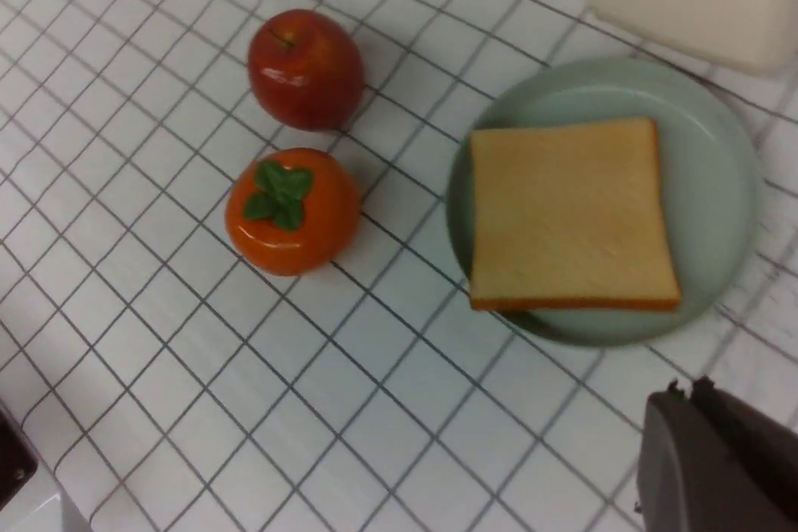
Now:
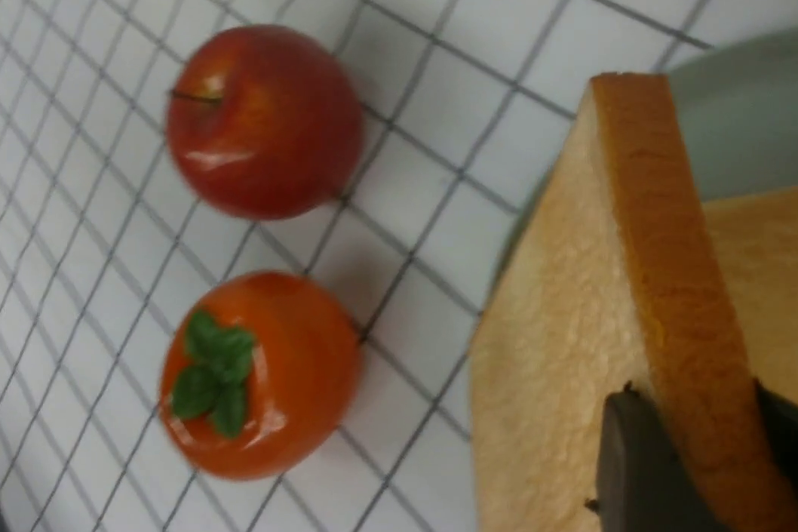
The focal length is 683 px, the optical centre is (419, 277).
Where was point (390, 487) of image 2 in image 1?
[370, 294]
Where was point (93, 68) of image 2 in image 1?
[119, 36]
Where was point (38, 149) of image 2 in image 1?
[47, 90]
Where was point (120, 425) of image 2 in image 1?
[124, 284]
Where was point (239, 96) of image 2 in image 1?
[313, 45]
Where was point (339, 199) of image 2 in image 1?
[339, 131]
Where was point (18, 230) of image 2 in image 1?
[15, 149]
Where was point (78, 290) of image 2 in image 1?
[85, 191]
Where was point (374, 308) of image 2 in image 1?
[365, 191]
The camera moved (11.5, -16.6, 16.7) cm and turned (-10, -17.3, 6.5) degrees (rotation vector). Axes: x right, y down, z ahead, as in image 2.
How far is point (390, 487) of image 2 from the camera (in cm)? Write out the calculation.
Match in image 1: (370, 294)
Lens distortion: small
With the camera's turn undone = (370, 294) rotated by (10, 17.3, -6.5) degrees = (575, 166)
Disparity in y = 166 − 487 = -321 px
Pixels from centre = 166 − 277 = -111 px
Depth = (focal length × move down − pixels from centre × move ahead) / disparity = (683 × (-16.6) − (-111) × 16.7) / (-321) = (-11337.8 − (-1853.7)) / (-321) = -9484.1 / (-321) = 29.5 cm
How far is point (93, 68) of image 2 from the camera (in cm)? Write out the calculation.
Match in image 1: (119, 36)
Lens distortion: small
With the camera's turn undone = (119, 36) rotated by (10, 17.3, -6.5) degrees = (299, -55)
Disparity in x = 299 − 93 = 206 px
Pixels from centre = 299 − 419 = -120 px
Depth = (focal length × move right − pixels from centre × move ahead) / disparity = (683 × 11.5 − (-120) × 16.7) / 206 = (7854.5 − (-2004)) / 206 = 9858.5 / 206 = 47.9 cm
